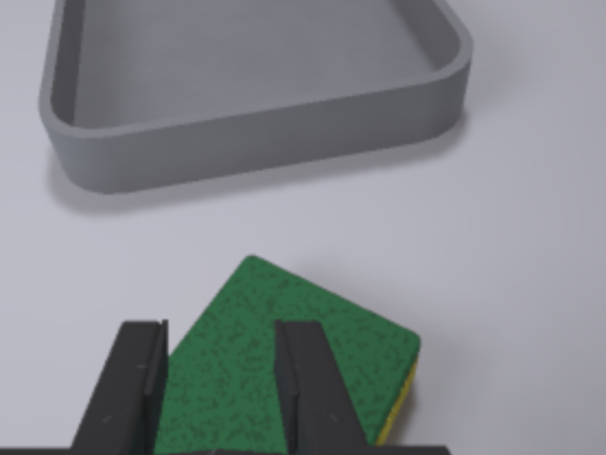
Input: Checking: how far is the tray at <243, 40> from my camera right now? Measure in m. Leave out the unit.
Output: 0.367
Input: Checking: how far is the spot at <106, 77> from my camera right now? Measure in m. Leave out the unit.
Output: 0.348
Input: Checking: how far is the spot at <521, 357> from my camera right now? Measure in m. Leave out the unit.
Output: 0.240
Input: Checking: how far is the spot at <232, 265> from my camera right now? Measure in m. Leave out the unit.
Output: 0.266
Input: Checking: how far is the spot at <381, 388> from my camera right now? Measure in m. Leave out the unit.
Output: 0.206
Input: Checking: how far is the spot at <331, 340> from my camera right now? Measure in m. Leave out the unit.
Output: 0.216
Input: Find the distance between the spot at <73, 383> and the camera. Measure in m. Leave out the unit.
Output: 0.235
